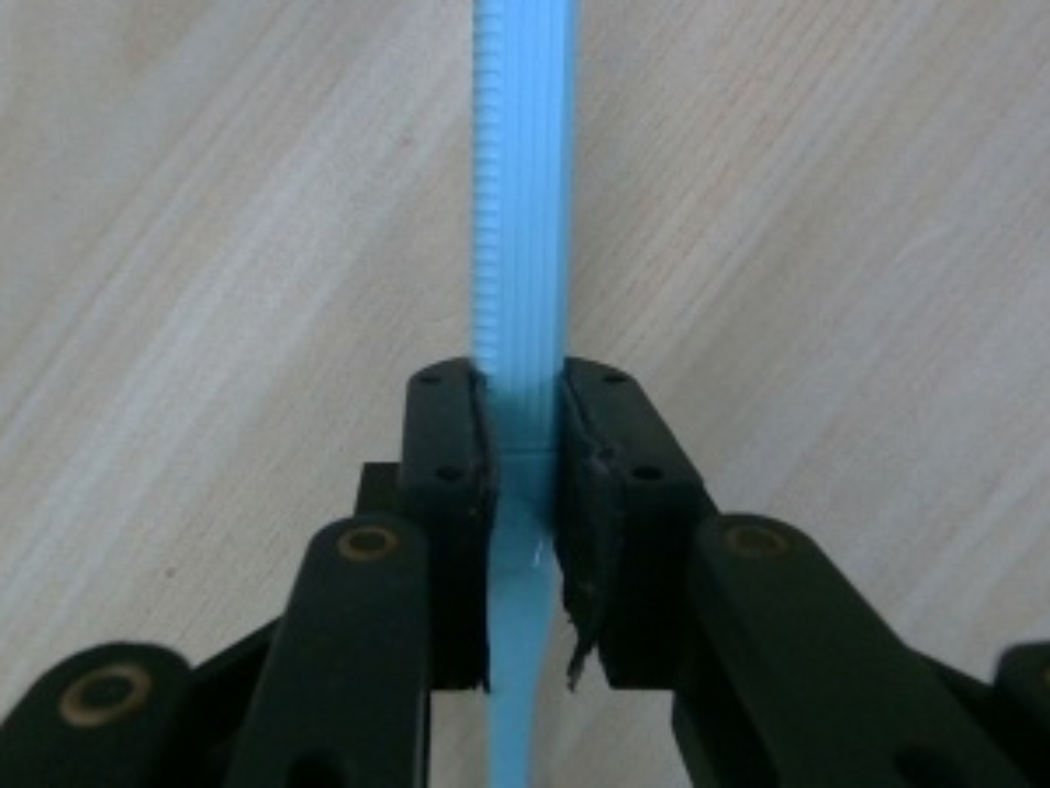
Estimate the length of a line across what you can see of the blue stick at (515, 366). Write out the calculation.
Physical size ≈ 1.1 cm
Edge pixels: (476, 365), (563, 368)
Size in the image = sqrt((563 - 476)^2 + (368 - 365)^2) = 87 px
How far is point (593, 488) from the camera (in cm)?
8.2
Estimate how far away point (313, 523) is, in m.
0.133
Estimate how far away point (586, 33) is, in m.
0.126
